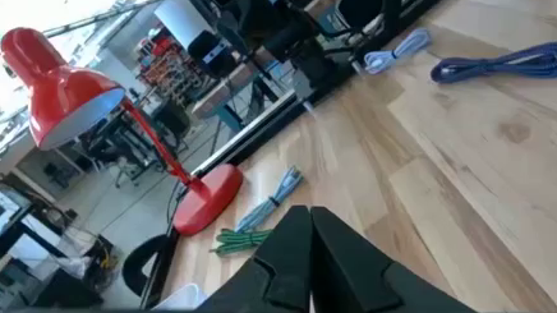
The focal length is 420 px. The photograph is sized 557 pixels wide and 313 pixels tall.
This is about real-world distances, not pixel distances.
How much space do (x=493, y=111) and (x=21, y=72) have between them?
0.523 metres

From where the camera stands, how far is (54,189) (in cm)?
523.2

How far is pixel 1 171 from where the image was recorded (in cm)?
486.0

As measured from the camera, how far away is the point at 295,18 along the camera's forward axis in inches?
26.51

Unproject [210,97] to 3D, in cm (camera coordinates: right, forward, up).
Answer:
(-31.0, 188.2, 26.6)

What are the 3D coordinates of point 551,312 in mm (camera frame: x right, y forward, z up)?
(150, 225, -86)

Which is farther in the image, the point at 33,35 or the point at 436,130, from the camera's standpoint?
the point at 33,35

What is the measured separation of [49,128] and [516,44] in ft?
1.718

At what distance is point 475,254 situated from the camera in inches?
11.26

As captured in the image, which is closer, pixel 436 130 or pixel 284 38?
pixel 436 130

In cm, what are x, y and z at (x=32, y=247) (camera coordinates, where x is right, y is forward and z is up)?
(-238.6, 396.6, -87.9)

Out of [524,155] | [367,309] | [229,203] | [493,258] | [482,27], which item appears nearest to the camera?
[367,309]

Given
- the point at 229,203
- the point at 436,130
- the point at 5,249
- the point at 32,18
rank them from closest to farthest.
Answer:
the point at 436,130 < the point at 229,203 < the point at 5,249 < the point at 32,18

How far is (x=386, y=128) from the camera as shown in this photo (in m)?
0.509

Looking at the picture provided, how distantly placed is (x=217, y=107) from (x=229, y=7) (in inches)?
54.08

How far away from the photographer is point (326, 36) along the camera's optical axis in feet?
2.442

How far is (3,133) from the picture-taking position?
16.073 ft

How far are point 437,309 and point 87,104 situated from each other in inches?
19.30

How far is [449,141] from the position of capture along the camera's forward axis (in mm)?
401

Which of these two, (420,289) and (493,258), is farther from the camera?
(493,258)

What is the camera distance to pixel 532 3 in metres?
0.485

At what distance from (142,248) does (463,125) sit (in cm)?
52.8

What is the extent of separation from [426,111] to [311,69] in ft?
0.994
